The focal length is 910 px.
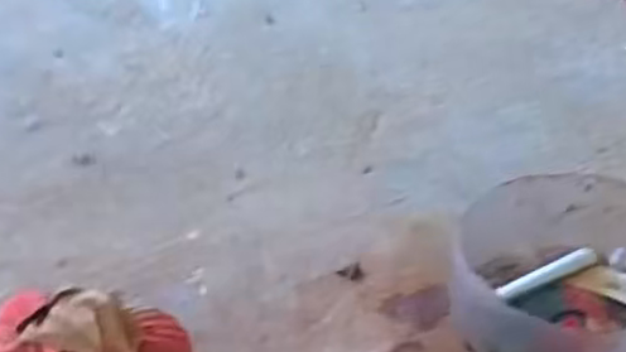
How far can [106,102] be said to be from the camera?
127.2cm

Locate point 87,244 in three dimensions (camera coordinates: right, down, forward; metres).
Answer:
(-0.243, 0.075, 1.036)

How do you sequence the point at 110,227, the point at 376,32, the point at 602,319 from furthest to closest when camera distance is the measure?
the point at 376,32 > the point at 110,227 > the point at 602,319

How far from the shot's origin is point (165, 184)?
112.8 centimetres

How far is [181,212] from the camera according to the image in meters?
1.084

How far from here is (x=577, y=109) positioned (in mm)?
1263

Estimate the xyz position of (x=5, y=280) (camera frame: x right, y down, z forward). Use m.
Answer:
(-0.313, 0.109, 0.987)

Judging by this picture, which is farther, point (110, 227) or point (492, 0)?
point (492, 0)

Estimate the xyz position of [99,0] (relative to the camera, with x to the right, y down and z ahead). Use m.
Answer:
(-0.340, -0.283, 1.530)

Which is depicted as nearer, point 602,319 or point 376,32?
point 602,319

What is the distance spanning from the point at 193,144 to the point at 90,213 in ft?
0.577

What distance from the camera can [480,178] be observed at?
1.098m

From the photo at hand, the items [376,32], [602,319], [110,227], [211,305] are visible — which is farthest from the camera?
[376,32]

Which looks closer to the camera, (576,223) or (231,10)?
(576,223)

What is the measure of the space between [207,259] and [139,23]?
57.8 cm

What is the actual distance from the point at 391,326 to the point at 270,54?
1.967 feet

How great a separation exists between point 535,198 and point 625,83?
1.649 ft

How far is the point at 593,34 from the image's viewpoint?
57.77 inches

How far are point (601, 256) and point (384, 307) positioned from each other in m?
0.239

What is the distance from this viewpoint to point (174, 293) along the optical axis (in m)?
0.972

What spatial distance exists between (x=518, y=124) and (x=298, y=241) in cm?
38.2

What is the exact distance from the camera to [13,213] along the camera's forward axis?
107.6cm

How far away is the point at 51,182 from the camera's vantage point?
44.47 inches
